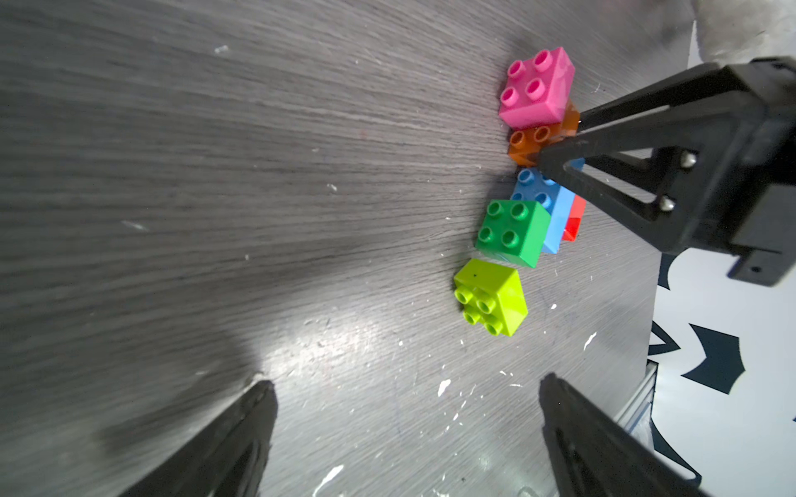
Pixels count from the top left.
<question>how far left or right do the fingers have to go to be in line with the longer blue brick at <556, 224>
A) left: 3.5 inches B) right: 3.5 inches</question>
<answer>B</answer>
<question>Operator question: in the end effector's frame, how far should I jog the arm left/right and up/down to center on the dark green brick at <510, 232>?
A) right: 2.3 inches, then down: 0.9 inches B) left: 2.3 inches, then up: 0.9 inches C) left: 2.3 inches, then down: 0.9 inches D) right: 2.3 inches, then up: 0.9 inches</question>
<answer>D</answer>
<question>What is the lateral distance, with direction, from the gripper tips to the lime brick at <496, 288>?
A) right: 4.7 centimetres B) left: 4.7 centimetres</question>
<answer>A</answer>
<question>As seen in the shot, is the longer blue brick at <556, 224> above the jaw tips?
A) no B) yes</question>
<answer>B</answer>
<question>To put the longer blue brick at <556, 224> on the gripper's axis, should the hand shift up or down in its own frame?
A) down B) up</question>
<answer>B</answer>
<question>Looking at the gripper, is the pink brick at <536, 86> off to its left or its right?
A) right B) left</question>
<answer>A</answer>
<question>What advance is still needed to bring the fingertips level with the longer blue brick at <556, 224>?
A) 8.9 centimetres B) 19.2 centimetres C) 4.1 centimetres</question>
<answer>A</answer>
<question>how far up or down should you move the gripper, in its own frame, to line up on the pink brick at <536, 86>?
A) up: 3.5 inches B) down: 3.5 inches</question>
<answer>A</answer>
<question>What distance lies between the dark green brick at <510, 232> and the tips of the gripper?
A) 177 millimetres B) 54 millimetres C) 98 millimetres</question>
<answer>C</answer>
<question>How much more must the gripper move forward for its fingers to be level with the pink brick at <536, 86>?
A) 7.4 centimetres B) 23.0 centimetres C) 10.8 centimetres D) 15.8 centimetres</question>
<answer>C</answer>
